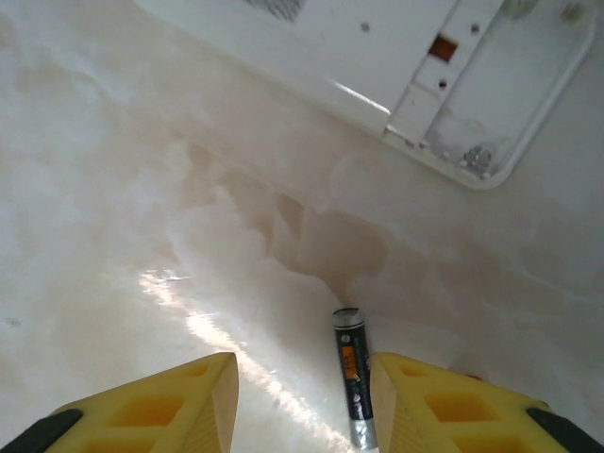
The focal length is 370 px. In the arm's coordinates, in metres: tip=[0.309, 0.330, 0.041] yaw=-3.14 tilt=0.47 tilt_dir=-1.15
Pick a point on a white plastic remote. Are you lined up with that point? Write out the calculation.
White plastic remote: at (415, 66)
Spot straight below the gripper: (322, 335)
Gap right in the picture: about 0.028 m
Gap up in the picture: about 0.078 m
Picture right, in the arm's axes = (cos(yaw), sin(yaw)) = (cos(-3.14), sin(-3.14)) = (-1.000, -0.002)
Picture up, in the arm's axes = (-sin(yaw), cos(yaw)) = (0.002, -1.000)
Move = gap right * picture right + gap up * picture up = 0.028 * (-1.000, -0.002) + 0.078 * (0.002, -1.000) = (-0.028, -0.078) m
Goal = tip + move = (0.309, 0.330) + (-0.028, -0.078) = (0.281, 0.252) m
Distance to move = sqrt((-0.028)^2 + (-0.078)^2) = 0.083 m
Lined up (within 0.02 m)? 0.083 >= 0.02, so no
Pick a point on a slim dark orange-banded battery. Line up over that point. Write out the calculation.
Slim dark orange-banded battery: at (351, 382)
Spot straight below the gripper: (322, 335)
Gap right in the picture: about 0.010 m
Gap up in the picture: about -0.012 m
Picture right, in the arm's axes = (cos(yaw), sin(yaw)) = (cos(-3.14), sin(-3.14)) = (-1.000, -0.002)
Picture up, in the arm's axes = (-sin(yaw), cos(yaw)) = (0.002, -1.000)
Move = gap right * picture right + gap up * picture up = 0.010 * (-1.000, -0.002) + (-0.012) * (0.002, -1.000) = (-0.010, 0.012) m
Goal = tip + move = (0.309, 0.330) + (-0.010, 0.012) = (0.299, 0.342) m
Distance to move = sqrt((-0.010)^2 + 0.012^2) = 0.016 m
Lined up before the move (within 0.02 m)? 0.016 < 0.02, so yes
